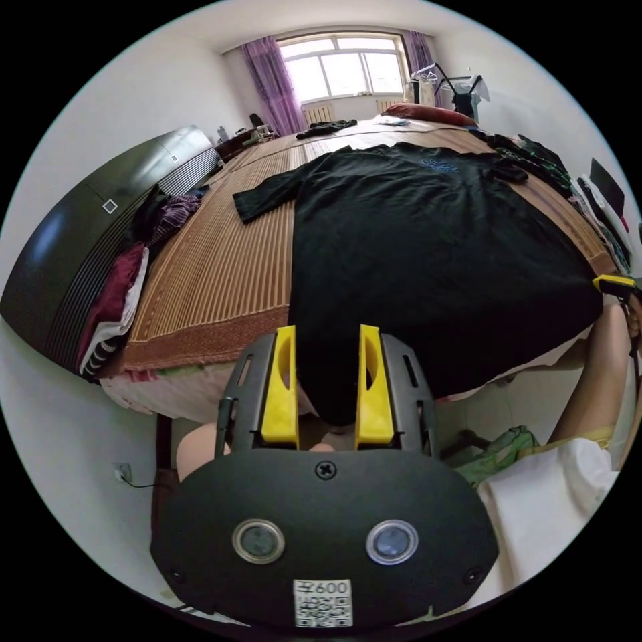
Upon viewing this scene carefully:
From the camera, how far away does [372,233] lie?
277 millimetres

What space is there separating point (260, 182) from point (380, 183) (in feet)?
1.495

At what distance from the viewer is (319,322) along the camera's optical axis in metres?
0.221

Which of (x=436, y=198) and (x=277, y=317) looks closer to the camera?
(x=277, y=317)

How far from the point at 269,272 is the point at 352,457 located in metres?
0.288

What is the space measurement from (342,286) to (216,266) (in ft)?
0.876

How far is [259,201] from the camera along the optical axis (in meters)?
0.444

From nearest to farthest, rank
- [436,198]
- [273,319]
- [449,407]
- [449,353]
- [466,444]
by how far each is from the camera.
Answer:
[449,353], [273,319], [436,198], [466,444], [449,407]

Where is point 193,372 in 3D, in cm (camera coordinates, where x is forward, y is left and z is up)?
(24.7, 20.3, -7.1)

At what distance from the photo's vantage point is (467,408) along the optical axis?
24.01 inches

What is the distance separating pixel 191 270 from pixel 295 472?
1.534 feet

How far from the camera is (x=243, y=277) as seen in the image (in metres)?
0.301

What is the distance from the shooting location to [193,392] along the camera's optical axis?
274 millimetres

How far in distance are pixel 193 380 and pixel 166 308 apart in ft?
0.616

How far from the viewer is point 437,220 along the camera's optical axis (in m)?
0.260

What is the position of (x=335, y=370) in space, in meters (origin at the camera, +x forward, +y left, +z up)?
(0.207, -0.013, -0.048)

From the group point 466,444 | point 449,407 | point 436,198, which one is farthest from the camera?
point 449,407

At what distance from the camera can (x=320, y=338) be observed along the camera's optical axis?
0.212 meters

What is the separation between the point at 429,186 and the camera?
314mm

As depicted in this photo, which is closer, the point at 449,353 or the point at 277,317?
the point at 449,353

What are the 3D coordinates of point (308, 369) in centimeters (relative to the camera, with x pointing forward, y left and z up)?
(21.2, 1.7, -4.8)

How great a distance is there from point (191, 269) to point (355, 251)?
1.207 ft

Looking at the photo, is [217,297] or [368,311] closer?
[368,311]
